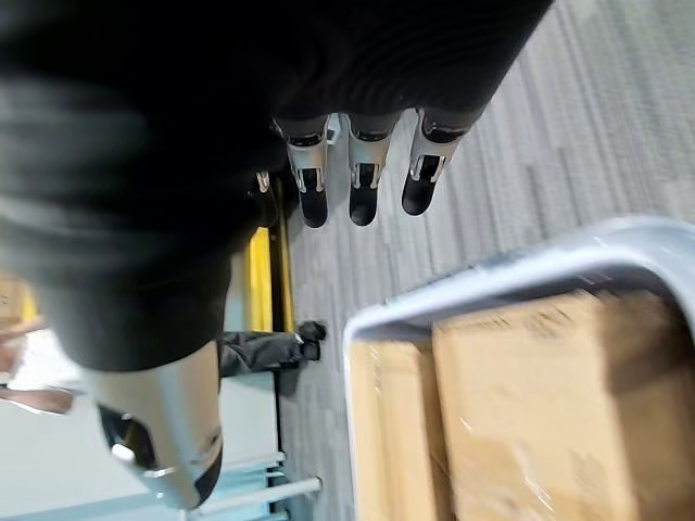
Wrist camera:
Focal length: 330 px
How far does the camera sit from pixel 640,205 in centimeters? Answer: ~51.8cm
the camera and pixel 674,85 less than 100cm apart? Answer: yes
From where this photo was taken, how far away is pixel 431,148 in centimeters? Answer: ~12.4cm
From pixel 674,85, how far is pixel 540,223 in centimeters? Answer: ~28.4cm
